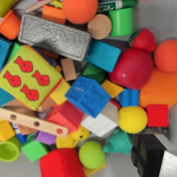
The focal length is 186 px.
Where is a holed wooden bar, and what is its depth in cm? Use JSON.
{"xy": [5, 114], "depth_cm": 39.5}
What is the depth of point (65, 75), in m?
0.368
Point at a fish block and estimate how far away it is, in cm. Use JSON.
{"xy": [28, 75], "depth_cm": 29.1}
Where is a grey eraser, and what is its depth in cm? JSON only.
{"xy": [54, 36], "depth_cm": 32.8}
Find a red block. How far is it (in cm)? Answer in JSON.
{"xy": [62, 164], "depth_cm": 40.3}
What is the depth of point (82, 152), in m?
0.428
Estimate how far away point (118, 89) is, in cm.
38.1
